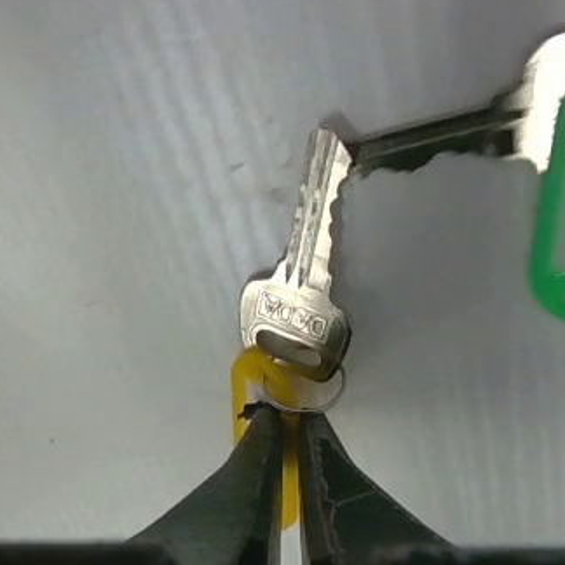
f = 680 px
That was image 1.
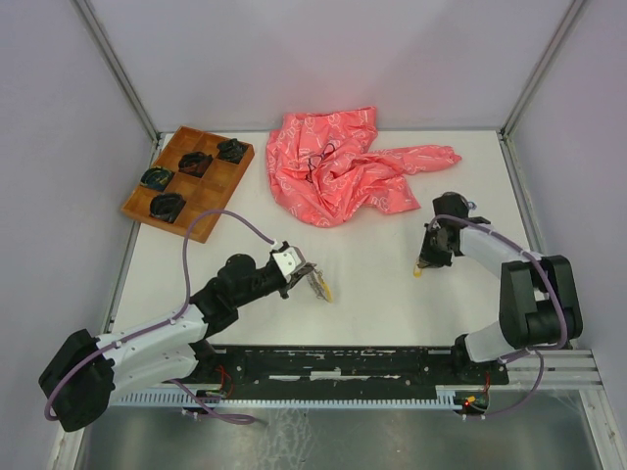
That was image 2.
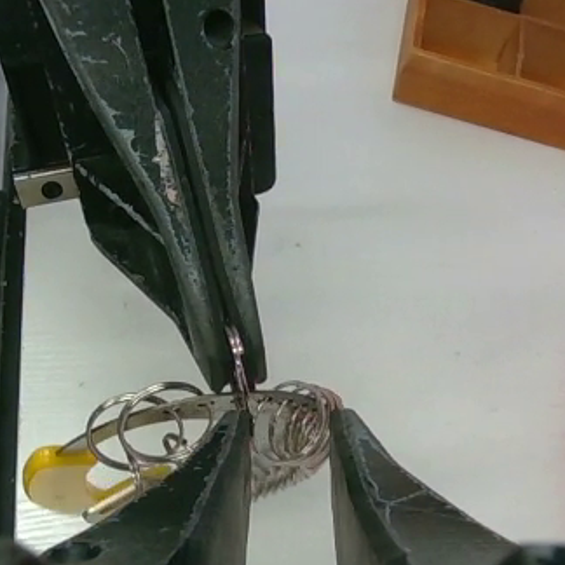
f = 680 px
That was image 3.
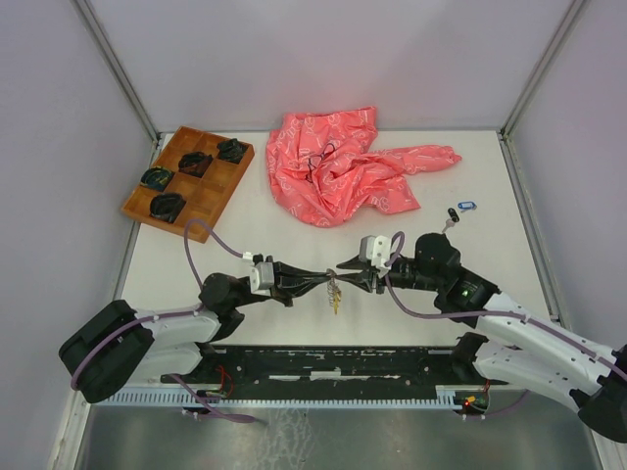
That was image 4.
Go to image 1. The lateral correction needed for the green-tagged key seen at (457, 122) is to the right.
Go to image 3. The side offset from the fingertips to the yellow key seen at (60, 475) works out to 2 inches to the left.
